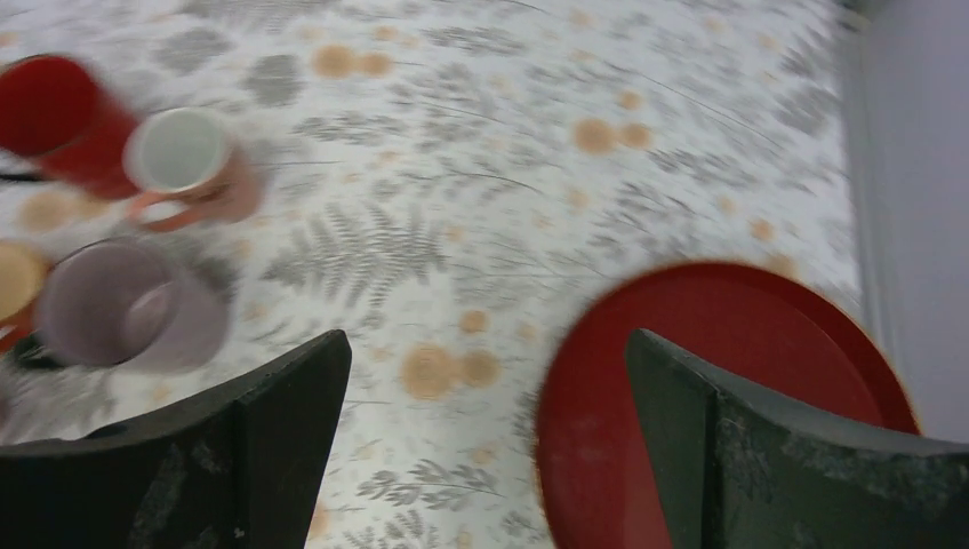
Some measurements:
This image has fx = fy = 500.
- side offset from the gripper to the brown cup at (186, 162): Left 22.0 centimetres.
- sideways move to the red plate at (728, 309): Right 20.6 centimetres.
